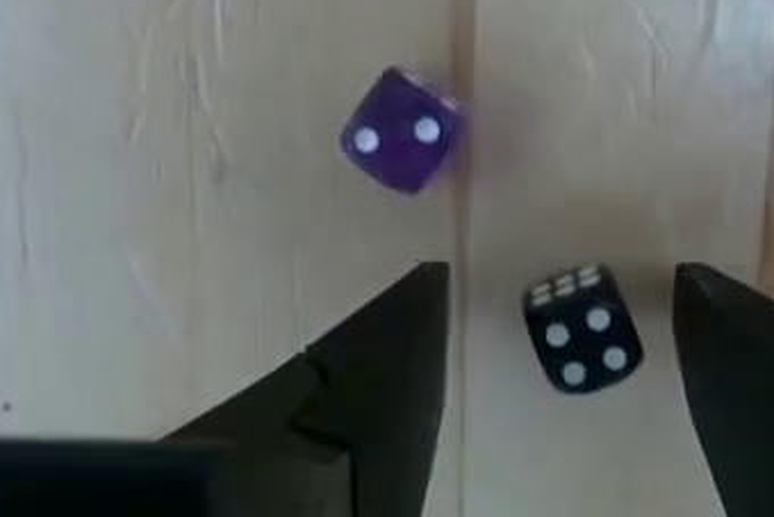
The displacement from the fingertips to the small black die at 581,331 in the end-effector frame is 0.002 m to the right, 0.002 m down and 0.007 m back.
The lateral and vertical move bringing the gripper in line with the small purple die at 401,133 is 0.023 m to the left and 0.025 m up.
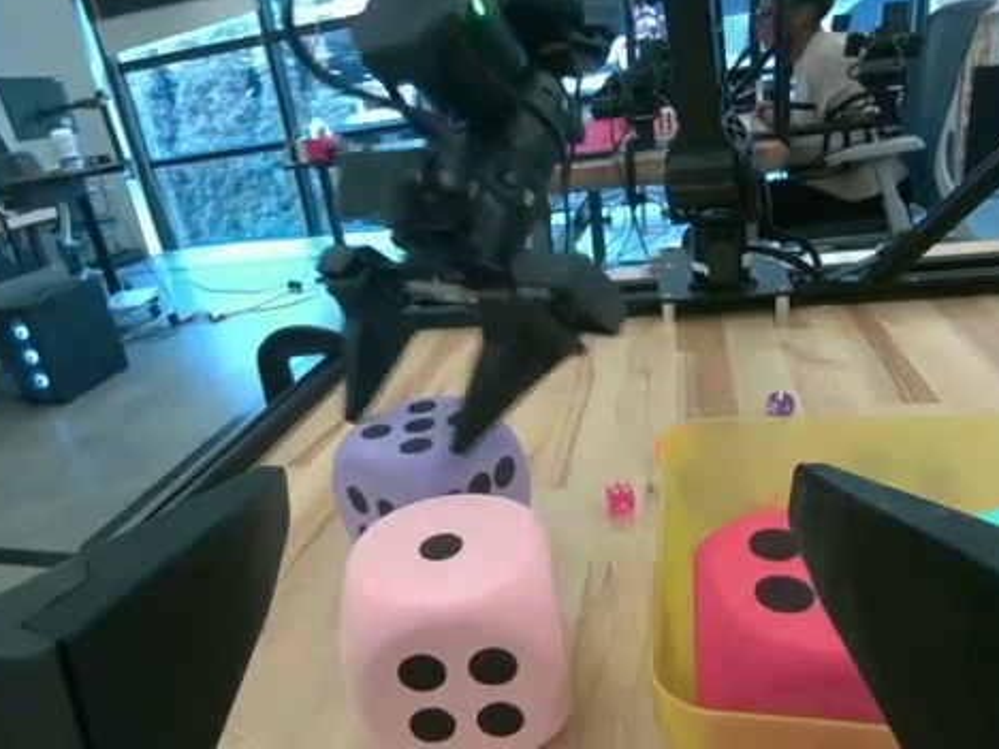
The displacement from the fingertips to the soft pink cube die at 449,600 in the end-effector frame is 0.024 m to the left, 0.107 m down and 0.109 m forward.
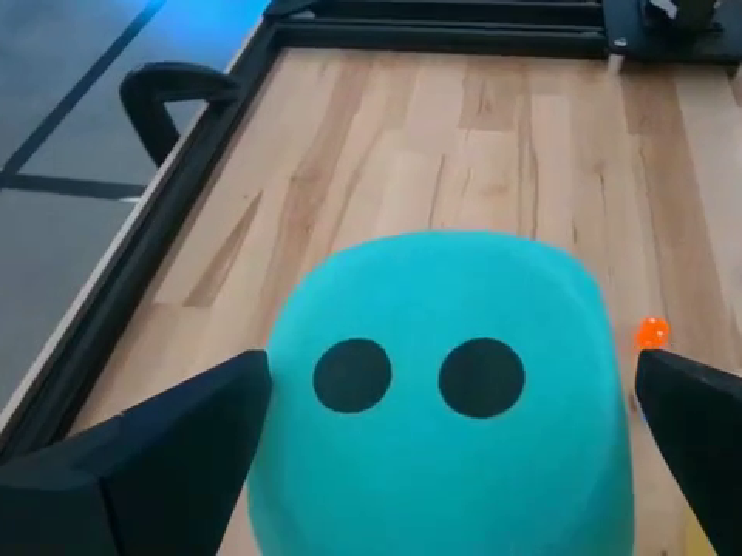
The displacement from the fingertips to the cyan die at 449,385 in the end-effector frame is 0.003 m to the left, 0.001 m down and 0.005 m back.
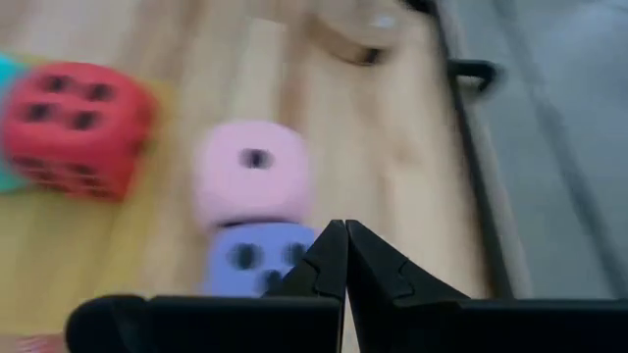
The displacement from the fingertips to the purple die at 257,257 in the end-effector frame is 0.046 m to the left, 0.059 m down and 0.070 m forward.
